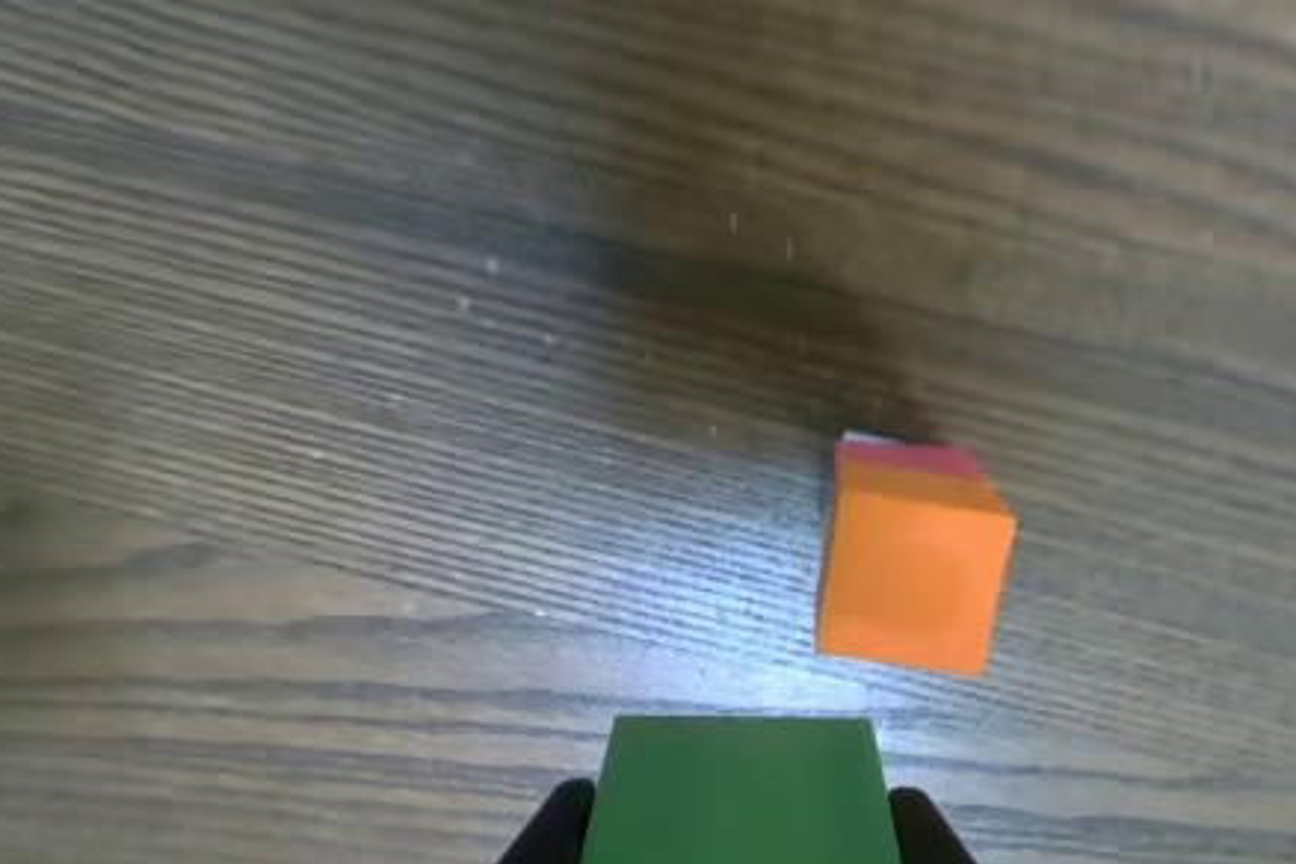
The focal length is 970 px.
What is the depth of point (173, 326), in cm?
22.3
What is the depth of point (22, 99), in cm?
21.3
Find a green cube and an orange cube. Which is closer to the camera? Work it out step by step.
Green cube: at (738, 806), depth ≈ 8.6 cm
Orange cube: at (912, 578), depth ≈ 16.0 cm
Comparison: 8.6 < 16.0
Answer: green cube
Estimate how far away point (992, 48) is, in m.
0.198
